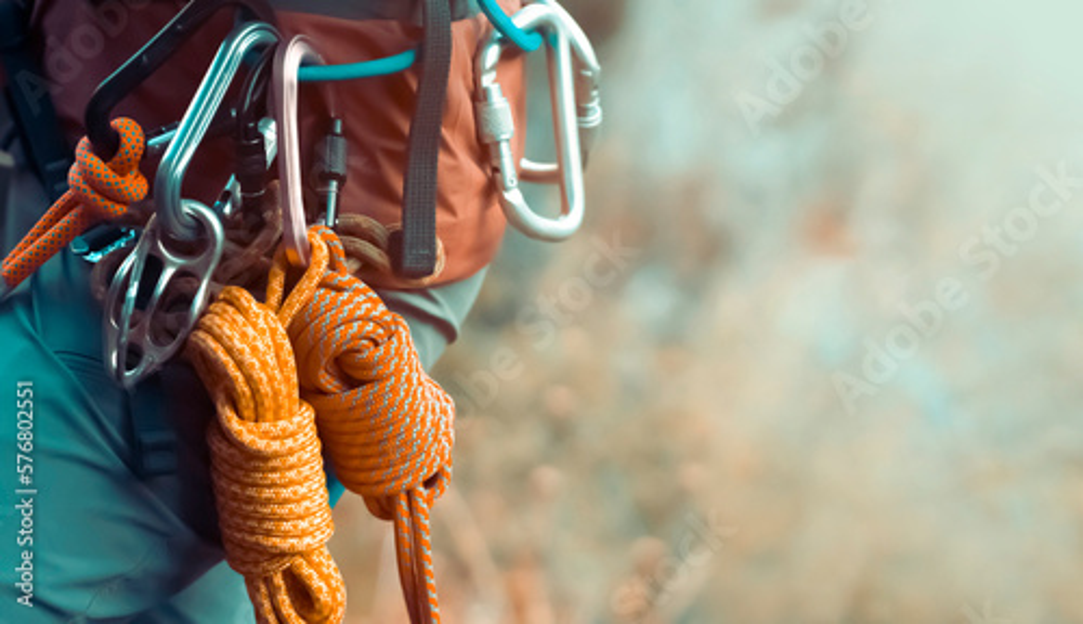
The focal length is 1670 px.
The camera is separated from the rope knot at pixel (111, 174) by 31 in.
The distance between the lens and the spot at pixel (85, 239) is 31 in.
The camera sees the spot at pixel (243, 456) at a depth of 30 in.
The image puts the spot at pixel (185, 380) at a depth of 32 in.
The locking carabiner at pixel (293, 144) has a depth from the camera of 31 in.
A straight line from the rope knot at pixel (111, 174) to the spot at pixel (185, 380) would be 4 in long.
